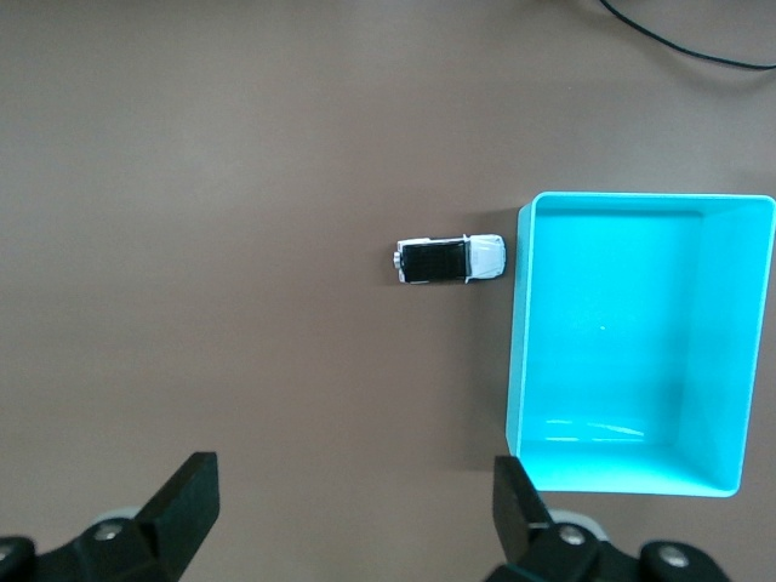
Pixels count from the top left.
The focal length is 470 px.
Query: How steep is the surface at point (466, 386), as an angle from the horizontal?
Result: 0°
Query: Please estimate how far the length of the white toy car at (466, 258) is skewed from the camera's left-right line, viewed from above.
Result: 4°
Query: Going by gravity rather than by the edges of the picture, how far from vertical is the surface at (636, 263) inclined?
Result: 89°
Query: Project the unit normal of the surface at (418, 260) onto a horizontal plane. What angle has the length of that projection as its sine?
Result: 3°
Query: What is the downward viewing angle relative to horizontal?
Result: 82°
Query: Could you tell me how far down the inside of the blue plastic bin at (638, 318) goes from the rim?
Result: 98 millimeters
